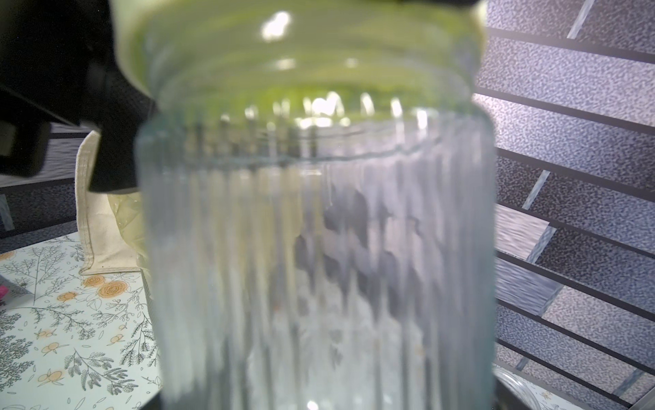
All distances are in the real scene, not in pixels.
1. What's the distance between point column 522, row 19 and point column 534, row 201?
Looks like 29.2 cm.
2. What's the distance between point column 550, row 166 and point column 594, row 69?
Looks like 14.7 cm.
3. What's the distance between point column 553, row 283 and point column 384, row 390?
Looks like 57.9 cm.
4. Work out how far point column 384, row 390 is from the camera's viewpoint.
Estimated at 7.4 cm.
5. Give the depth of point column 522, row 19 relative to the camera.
Maybe 37.9 cm.
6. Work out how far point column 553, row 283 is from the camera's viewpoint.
About 45.5 cm.
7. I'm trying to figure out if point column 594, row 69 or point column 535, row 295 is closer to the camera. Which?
I'd say point column 594, row 69.
